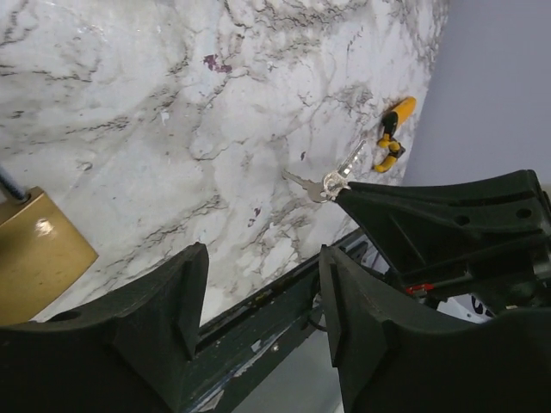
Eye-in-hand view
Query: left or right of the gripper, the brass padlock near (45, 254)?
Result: Left.
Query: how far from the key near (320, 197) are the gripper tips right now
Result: 107 mm.
